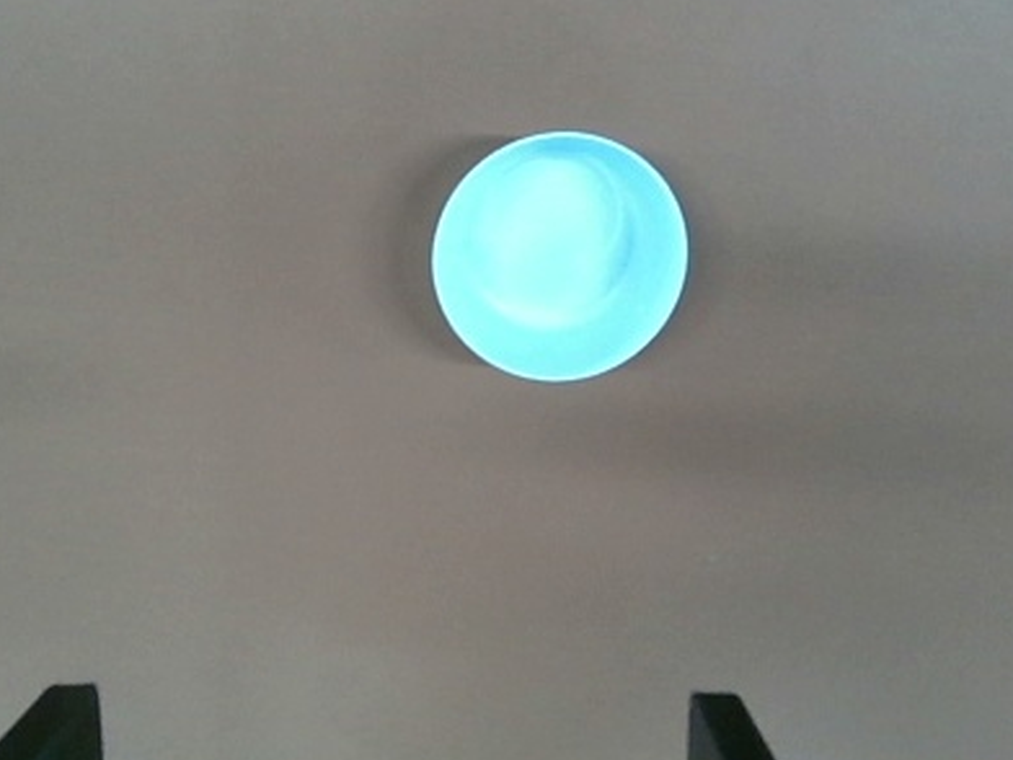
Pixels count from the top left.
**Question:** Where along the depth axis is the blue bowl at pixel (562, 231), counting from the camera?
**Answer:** 50.7 cm

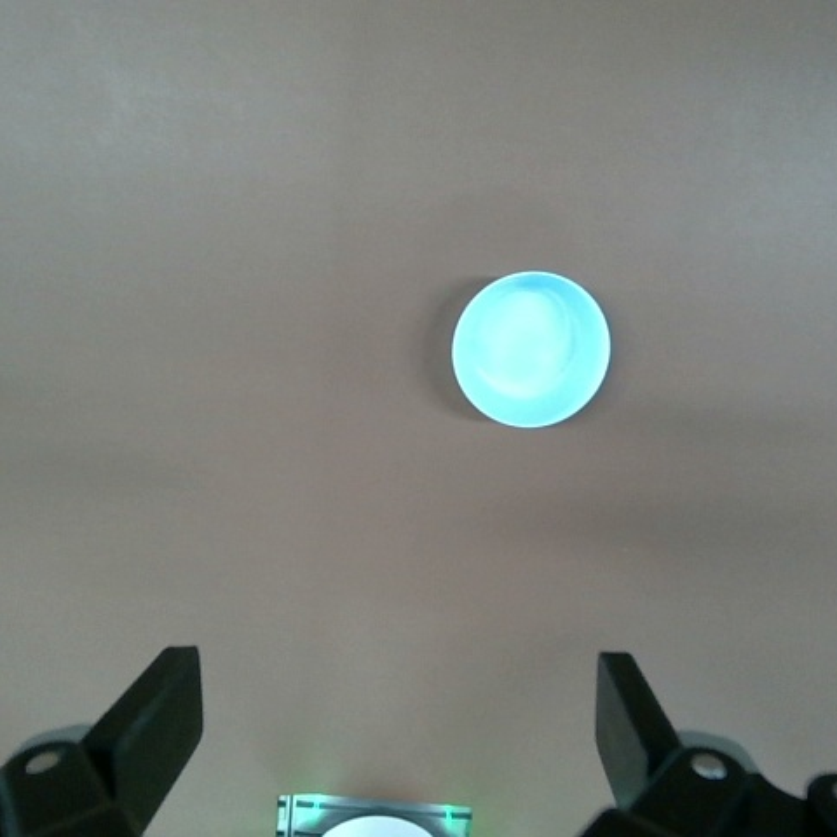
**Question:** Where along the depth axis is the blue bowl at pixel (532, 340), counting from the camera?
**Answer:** 55.4 cm

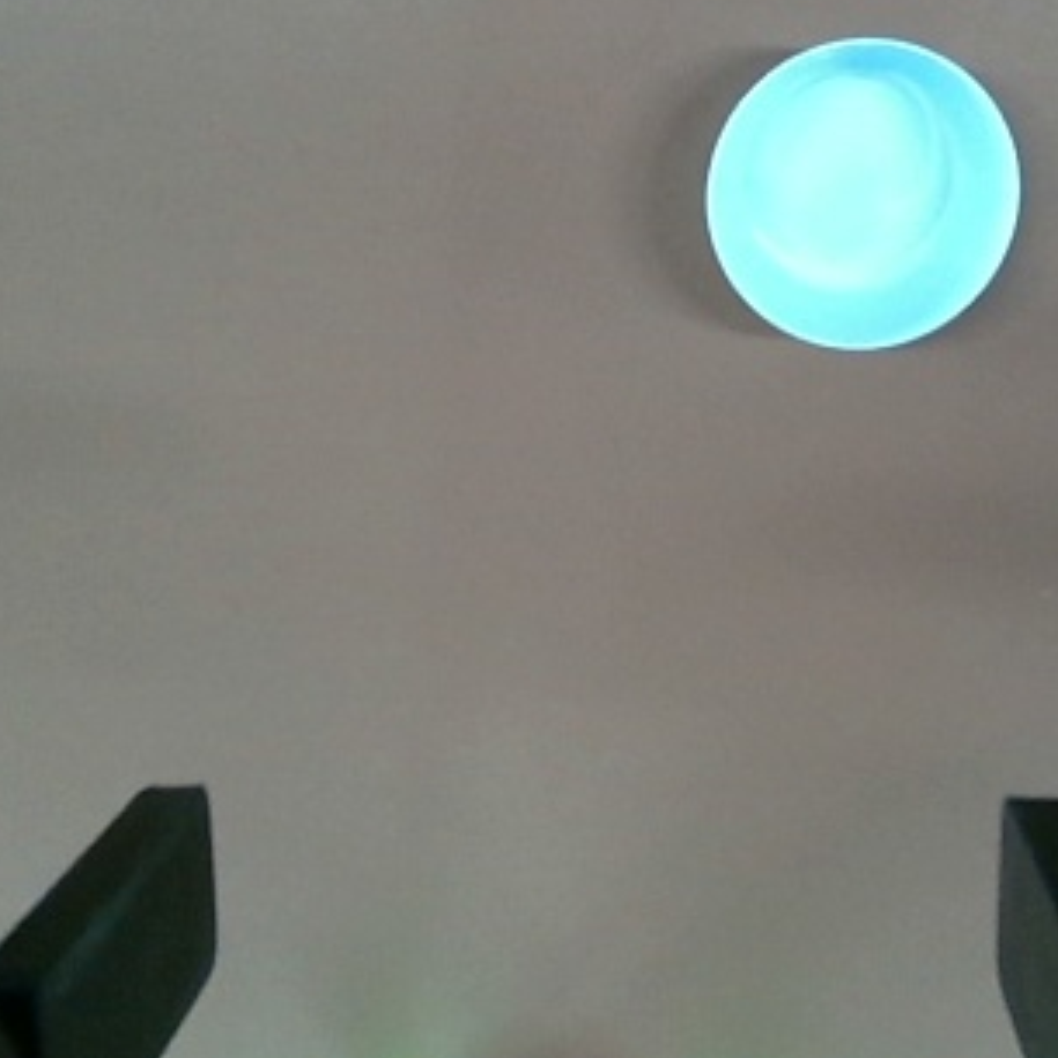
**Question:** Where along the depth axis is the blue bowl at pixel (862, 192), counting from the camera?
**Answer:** 55.3 cm

